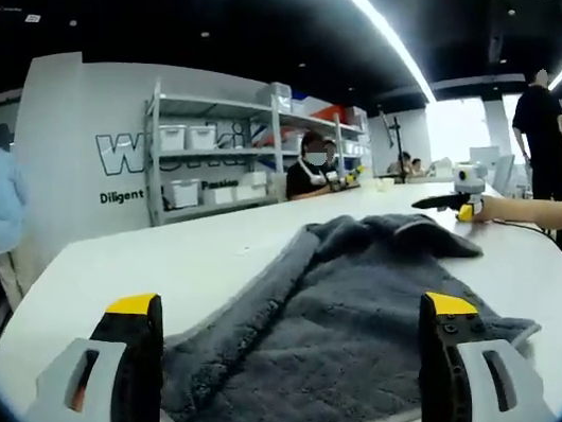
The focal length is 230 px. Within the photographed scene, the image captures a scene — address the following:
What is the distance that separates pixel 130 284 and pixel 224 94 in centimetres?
313.2

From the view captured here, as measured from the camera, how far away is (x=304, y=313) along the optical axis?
0.633 ft

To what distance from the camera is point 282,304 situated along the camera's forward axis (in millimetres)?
206

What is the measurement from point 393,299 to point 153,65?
3172mm

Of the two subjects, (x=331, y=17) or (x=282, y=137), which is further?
(x=282, y=137)

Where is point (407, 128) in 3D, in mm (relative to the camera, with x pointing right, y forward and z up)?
(3399, 5071, 2180)

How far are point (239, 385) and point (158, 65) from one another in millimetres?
3184

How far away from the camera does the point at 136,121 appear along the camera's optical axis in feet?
6.67

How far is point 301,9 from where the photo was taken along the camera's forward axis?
1.68 metres

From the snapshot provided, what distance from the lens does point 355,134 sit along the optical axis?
459.6cm

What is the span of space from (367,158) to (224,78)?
3509 millimetres

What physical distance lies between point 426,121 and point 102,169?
21.806 feet

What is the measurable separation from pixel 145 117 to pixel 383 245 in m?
2.73

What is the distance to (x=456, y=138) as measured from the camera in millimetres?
4112

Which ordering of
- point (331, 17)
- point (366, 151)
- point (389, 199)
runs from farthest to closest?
point (366, 151), point (331, 17), point (389, 199)

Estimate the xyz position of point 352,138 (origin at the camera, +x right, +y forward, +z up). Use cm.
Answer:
(163.4, 478.6, 165.5)

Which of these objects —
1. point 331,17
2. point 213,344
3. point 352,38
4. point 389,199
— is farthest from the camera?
point 352,38

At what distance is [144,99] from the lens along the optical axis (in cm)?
206.2

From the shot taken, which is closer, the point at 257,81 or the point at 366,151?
the point at 257,81

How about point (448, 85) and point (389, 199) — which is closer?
point (389, 199)

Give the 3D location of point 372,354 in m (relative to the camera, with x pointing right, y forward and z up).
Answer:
(0.063, 0.126, -0.103)

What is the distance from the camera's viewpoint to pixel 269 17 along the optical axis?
1.78 metres

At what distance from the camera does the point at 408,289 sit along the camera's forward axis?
198 mm
